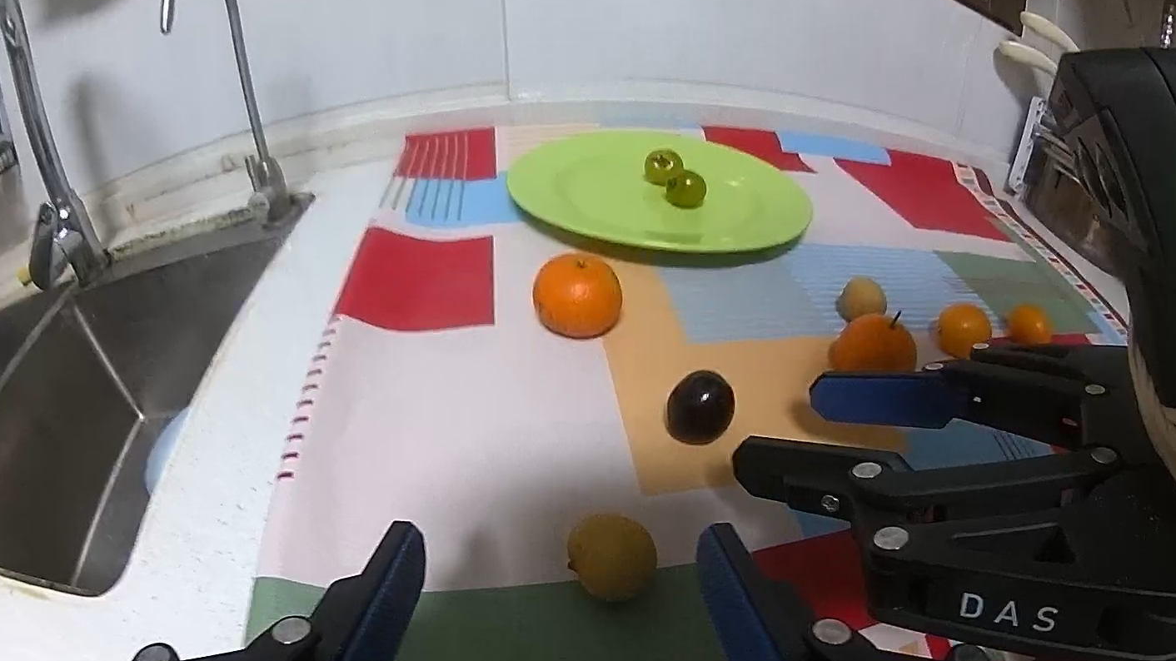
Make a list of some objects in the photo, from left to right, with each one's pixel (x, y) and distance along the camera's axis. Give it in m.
- small orange fruit: [575, 295], 0.220 m
- green oval plate: [593, 185], 0.352 m
- black oval fruit: [662, 165], 0.348 m
- black oval fruit: [700, 408], 0.182 m

